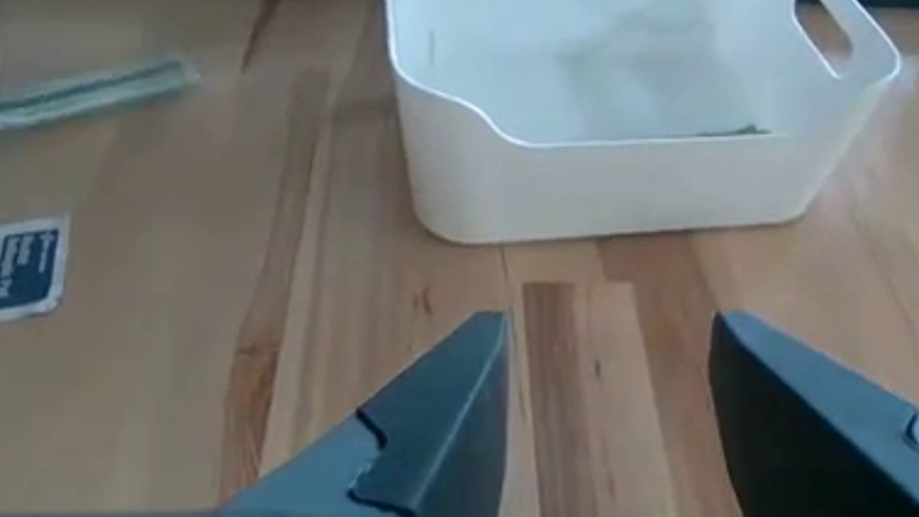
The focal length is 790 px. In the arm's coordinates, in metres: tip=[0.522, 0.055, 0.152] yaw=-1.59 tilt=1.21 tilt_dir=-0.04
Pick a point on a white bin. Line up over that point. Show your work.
White bin: at (625, 98)
Spot straight below the gripper: below the picture
Offset right in the picture ≈ 0.037 m
Offset up in the picture ≈ 0.267 m
Picture right, in the arm's axes = (cos(yaw), sin(yaw)) = (cos(-1.59), sin(-1.59)) = (-0.019, -1.000)
Picture up, in the arm's axes = (-sin(yaw), cos(yaw)) = (1.000, -0.019)
Move = offset right × picture right + offset up × picture up = 0.037 × (-0.019, -1.000) + 0.267 × (1.000, -0.019) = (0.266, -0.042) m
Goal = tip + move = (0.522, 0.055) + (0.266, -0.042) = (0.788, 0.013) m
Length of the move = √(0.266² + (-0.042)²) = 0.269 m
Lined up before the move (within 0.02 m)? 0.269 ≥ 0.02, so no
